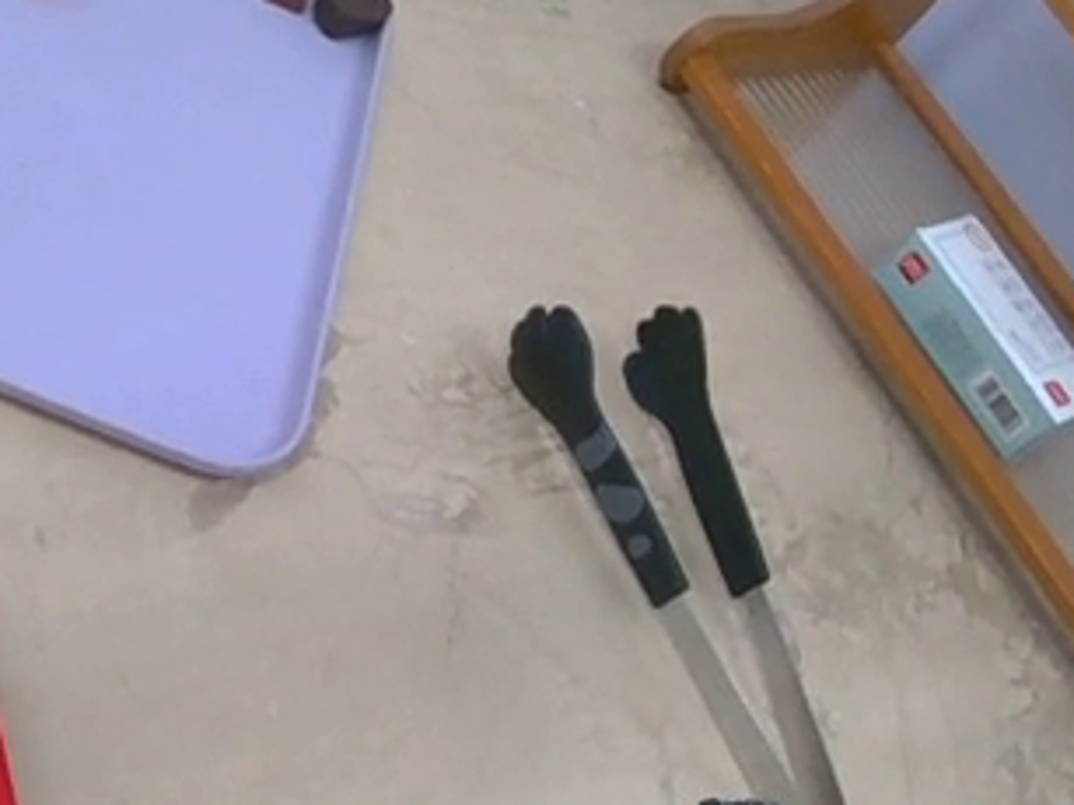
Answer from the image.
(1) Viewed in portrait after a clockwise quarter-turn, does the tray at x=71, y=239 lie toward the top or bottom?
Solution: top
(2) Which side should I shove the tray at x=71, y=239 from, left or right, so it slides out of the frame across the closer side edge?
Solution: right
(3) If the robot turned its wrist camera as little as possible so that the box at x=988, y=334 ended up dead centre, would it turn left or right?
Solution: right
